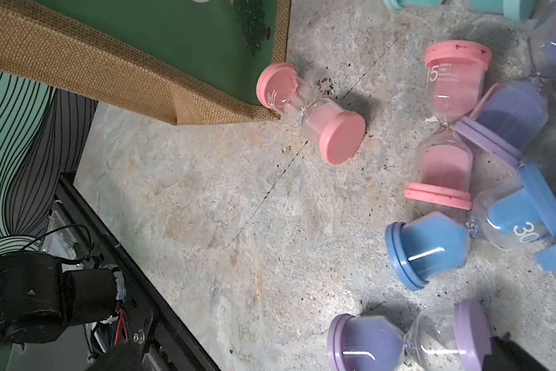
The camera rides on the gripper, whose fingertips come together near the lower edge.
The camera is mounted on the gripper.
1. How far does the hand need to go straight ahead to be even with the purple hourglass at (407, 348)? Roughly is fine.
10 cm
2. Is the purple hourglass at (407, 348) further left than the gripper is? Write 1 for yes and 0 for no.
0
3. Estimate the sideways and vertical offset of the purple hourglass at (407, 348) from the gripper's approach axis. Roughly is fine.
7 cm right, 13 cm down
